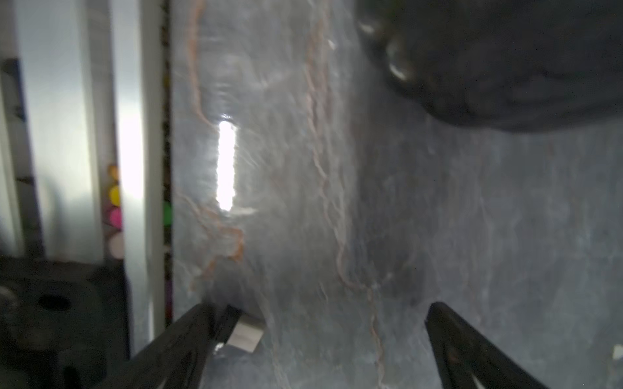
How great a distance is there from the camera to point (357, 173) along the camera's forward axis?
0.088 meters

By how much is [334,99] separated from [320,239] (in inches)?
2.07

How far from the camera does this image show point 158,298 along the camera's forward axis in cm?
10.0

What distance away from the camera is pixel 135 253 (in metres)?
0.092

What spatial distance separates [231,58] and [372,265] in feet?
0.309

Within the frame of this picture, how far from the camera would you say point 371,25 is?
0.254 feet

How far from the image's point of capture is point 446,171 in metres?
0.089

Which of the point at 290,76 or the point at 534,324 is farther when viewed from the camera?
the point at 534,324

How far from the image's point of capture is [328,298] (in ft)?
0.326

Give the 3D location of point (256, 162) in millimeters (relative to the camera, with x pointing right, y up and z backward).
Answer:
(-21, 12, -86)

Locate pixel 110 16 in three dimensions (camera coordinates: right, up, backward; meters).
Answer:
(-0.068, 0.057, -0.075)

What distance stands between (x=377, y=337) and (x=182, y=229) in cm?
9.8

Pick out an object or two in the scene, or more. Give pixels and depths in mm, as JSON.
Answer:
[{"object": "small blurred silvery block", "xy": [247, 333], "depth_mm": 100}]

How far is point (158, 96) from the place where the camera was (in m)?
0.085

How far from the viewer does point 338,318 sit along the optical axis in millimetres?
102

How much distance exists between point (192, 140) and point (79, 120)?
0.130 feet
